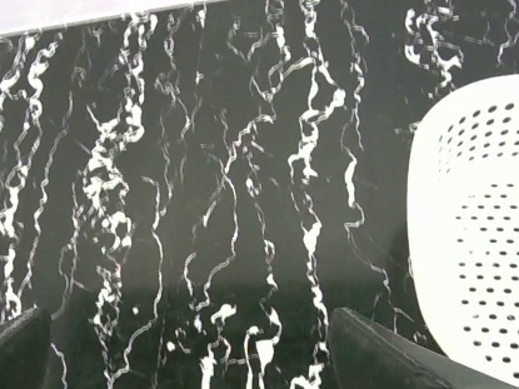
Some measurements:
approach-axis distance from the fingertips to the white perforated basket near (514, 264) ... 0.16m
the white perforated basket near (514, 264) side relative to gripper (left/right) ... Right
